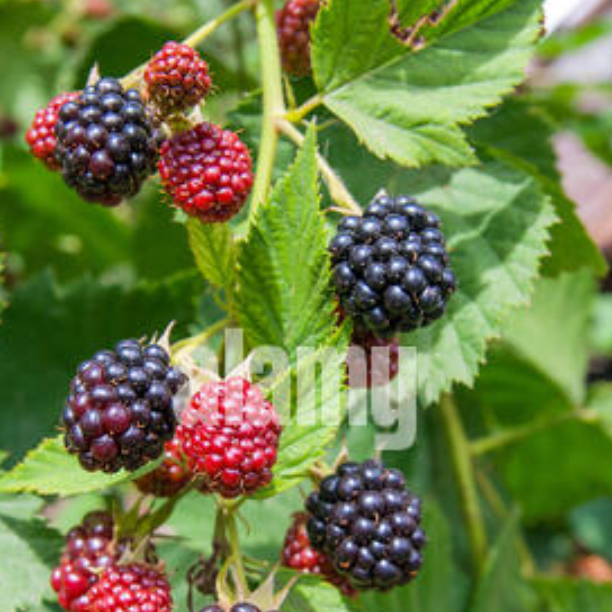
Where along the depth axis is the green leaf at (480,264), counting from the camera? About 29.8 centimetres from the camera.
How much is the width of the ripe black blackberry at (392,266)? Somewhere near 2.3 centimetres.
